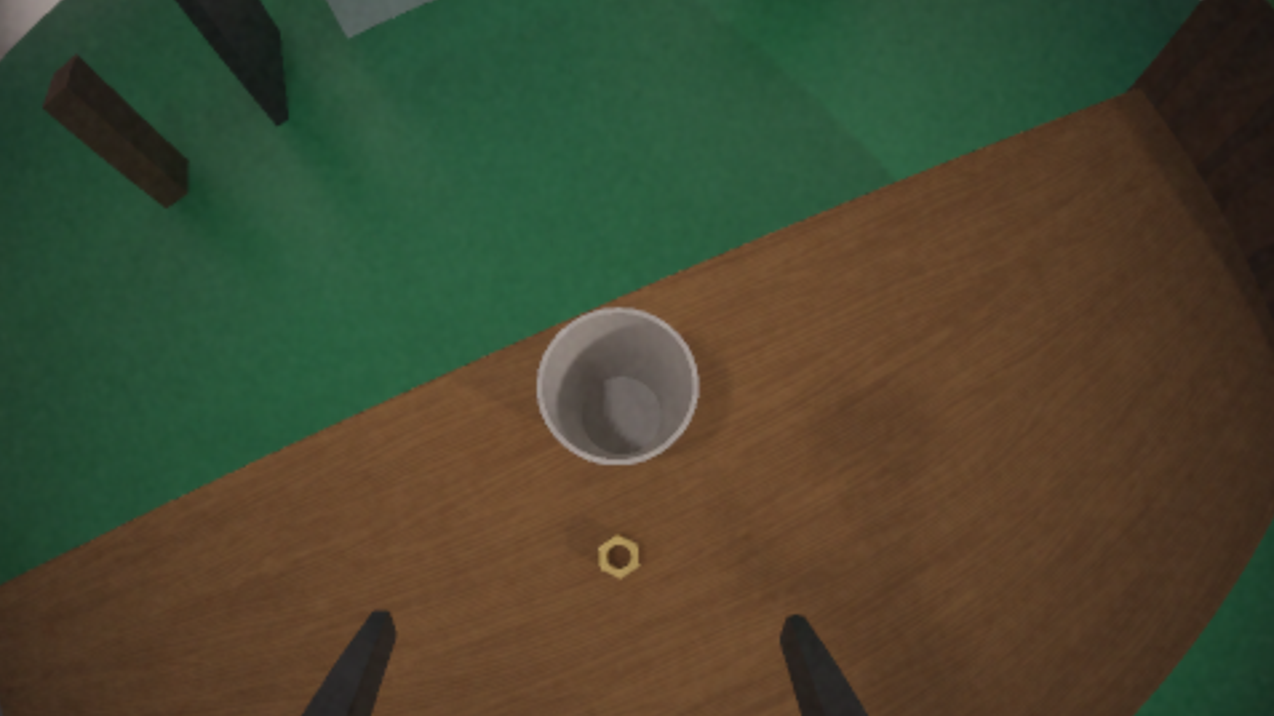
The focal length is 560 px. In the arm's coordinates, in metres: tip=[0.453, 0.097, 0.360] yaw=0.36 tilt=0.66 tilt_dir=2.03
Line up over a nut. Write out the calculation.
Nut: at (618, 570)
Where the gripper would land if lowered straight down: (621, 550)
Gap right in the picture ≈ -0.003 m
Gap up in the picture ≈ -0.013 m
Picture right, in the arm's axes = (cos(yaw), sin(yaw)) = (cos(0.36), sin(0.36)) = (0.936, 0.352)
Picture up, in the arm's axes = (-sin(yaw), cos(yaw)) = (-0.352, 0.936)
Move = gap right × picture right + gap up × picture up = -0.003 × (0.936, 0.352) + (-0.013) × (-0.352, 0.936) = (0.002, -0.013) m
Target = tip + move = (0.453, 0.097) + (0.002, -0.013) = (0.455, 0.084) m
Length of the move = √(0.002² + (-0.013)²) = 0.013 m
Lined up already (within 0.02 m)? 0.013 < 0.02, so yes
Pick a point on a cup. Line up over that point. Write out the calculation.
Cup: at (618, 386)
Where the gripper would land if lowered straight down: (621, 550)
Gap right in the picture ≈ -0.003 m
Gap up in the picture ≈ 0.115 m
Picture right, in the arm's axes = (cos(yaw), sin(yaw)) = (cos(0.36), sin(0.36)) = (0.936, 0.352)
Picture up, in the arm's axes = (-sin(yaw), cos(yaw)) = (-0.352, 0.936)
Move = gap right × picture right + gap up × picture up = -0.003 × (0.936, 0.352) + 0.115 × (-0.352, 0.936) = (-0.043, 0.107) m
Target = tip + move = (0.453, 0.097) + (-0.043, 0.107) = (0.410, 0.204) m
Length of the move = √((-0.043)² + 0.107²) = 0.115 m
Lined up already (within 0.02 m)? 0.115 ≥ 0.02, so no
